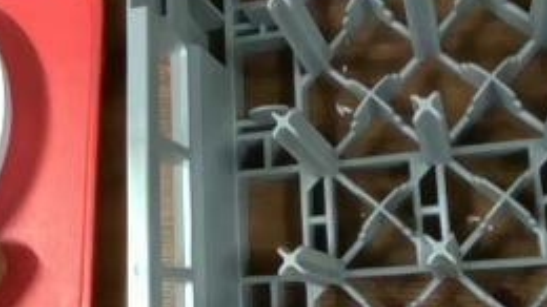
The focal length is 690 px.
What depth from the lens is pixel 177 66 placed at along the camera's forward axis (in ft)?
1.00

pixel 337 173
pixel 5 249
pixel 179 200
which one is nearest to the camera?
pixel 179 200

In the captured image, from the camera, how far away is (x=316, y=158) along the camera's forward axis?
302 mm

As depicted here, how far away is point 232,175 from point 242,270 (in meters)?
0.05

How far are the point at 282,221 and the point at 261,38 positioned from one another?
0.10 meters

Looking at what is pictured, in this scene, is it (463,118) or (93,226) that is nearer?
(463,118)

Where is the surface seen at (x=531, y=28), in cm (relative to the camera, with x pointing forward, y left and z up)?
(31.6, -11.8, 5.7)

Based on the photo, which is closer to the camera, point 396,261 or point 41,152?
point 396,261

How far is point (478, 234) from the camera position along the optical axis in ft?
1.00

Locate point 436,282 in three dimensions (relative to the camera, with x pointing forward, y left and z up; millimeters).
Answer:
(308, -74, -59)

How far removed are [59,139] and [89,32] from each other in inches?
2.58

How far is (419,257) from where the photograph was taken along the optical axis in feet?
1.02

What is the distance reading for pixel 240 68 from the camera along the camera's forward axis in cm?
35.9

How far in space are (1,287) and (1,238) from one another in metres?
0.03

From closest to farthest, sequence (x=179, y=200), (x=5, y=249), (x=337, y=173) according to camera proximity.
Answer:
(x=179, y=200) → (x=337, y=173) → (x=5, y=249)

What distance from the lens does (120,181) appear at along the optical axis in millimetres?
375

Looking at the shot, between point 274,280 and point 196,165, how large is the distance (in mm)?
70

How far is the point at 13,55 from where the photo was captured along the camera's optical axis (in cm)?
41.5

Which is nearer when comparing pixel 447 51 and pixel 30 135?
pixel 447 51

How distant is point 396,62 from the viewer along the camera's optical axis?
340 mm

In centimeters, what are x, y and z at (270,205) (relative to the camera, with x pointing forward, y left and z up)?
(34.2, 0.2, -2.6)

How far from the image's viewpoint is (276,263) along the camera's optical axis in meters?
0.34

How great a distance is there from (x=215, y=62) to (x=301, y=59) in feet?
0.14
